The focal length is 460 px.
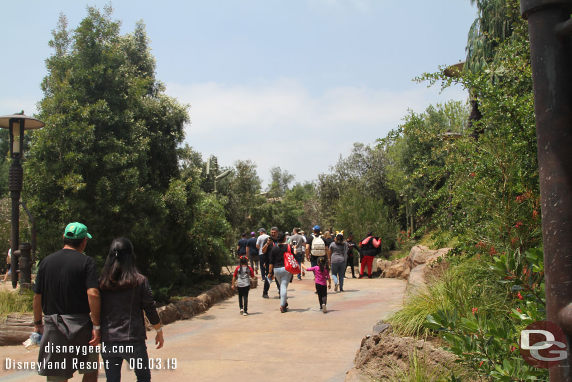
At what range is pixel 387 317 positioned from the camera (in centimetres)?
631

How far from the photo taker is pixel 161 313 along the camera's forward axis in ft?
29.8

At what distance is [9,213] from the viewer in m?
19.6

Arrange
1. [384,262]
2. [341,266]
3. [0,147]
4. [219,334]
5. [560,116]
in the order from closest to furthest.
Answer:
[560,116] < [219,334] < [341,266] < [384,262] < [0,147]

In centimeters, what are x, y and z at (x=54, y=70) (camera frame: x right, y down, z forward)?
(-511, -265, 1020)

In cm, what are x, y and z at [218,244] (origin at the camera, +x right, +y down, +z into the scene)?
(-190, 148, 1292)

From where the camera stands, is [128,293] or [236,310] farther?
[236,310]

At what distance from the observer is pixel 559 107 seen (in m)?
1.50

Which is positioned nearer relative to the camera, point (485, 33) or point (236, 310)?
point (485, 33)

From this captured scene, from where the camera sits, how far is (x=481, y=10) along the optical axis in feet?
47.2

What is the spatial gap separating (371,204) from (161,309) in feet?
51.2

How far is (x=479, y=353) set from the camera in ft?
10.0

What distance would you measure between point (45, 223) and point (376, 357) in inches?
269

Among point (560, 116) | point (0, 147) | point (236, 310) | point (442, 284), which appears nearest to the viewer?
point (560, 116)

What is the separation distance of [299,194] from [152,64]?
5993 cm

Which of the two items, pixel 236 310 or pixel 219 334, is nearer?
pixel 219 334

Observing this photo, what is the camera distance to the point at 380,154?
3675 cm

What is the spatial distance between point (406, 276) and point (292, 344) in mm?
8743

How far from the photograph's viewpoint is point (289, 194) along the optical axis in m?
48.7

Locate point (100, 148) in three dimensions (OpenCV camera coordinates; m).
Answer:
(-3.79, -0.87, 9.44)

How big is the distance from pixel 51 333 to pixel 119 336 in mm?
628

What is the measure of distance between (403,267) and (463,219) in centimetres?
993

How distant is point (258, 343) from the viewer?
7551mm
